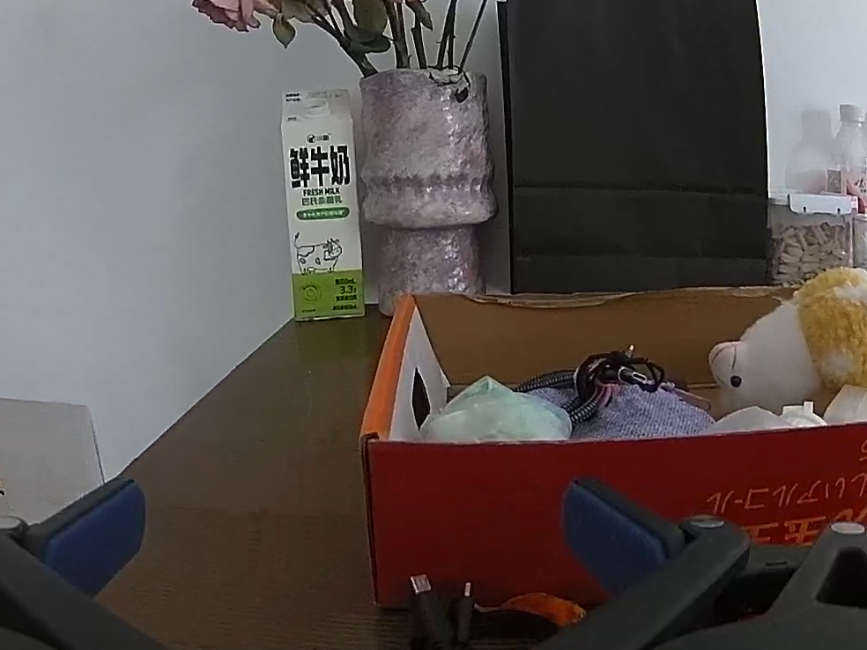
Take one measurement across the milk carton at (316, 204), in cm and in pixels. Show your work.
True size: about 7.0 cm
Endpoints: (287, 206), (358, 202)
Size in pixels = sqrt((358 - 287)^2 + (206 - 202)^2) = 71 px
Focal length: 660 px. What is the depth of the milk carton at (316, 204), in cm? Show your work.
Depth = focal length * true size / size in pixels = 660 * 7.0 / 71 = 65.1 cm
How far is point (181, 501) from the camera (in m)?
0.322
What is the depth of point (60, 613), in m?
0.068
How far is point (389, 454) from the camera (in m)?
0.208
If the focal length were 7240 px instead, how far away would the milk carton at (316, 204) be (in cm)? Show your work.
Depth = focal length * true size / size in pixels = 7240 * 7.0 / 71 = 713.8 cm
